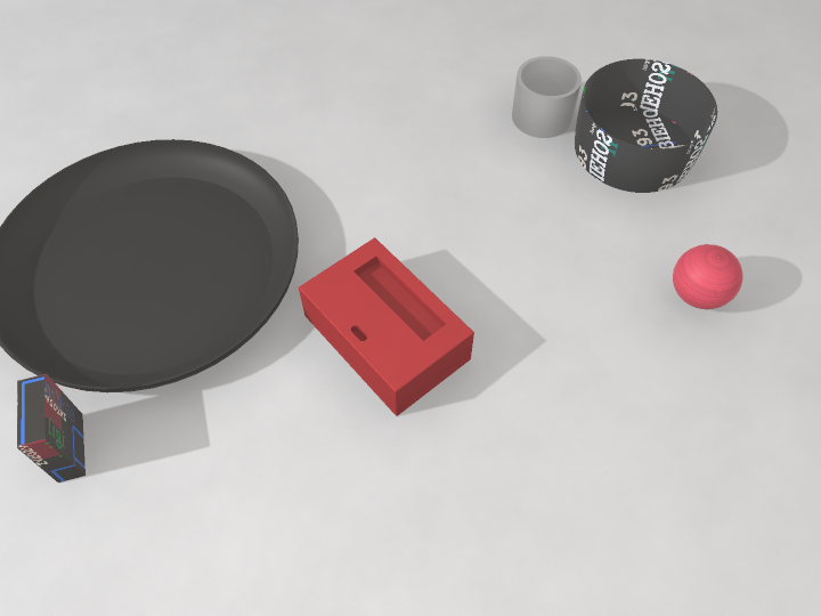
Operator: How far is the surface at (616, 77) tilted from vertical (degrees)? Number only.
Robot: 1
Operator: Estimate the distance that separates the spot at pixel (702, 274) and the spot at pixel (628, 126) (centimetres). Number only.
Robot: 17
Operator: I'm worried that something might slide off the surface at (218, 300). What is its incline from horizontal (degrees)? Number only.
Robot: 0
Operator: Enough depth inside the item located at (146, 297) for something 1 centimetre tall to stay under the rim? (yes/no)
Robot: yes
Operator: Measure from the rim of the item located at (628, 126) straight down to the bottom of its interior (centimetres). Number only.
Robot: 4
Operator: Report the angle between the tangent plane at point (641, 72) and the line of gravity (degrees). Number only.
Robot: 1
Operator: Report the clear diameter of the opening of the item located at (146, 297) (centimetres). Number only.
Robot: 21
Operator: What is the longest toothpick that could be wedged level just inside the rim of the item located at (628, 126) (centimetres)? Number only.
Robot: 9
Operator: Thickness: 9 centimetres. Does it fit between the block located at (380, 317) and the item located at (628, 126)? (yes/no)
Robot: yes
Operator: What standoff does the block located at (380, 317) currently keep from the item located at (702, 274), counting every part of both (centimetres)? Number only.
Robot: 14
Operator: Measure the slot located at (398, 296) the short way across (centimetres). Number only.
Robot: 2
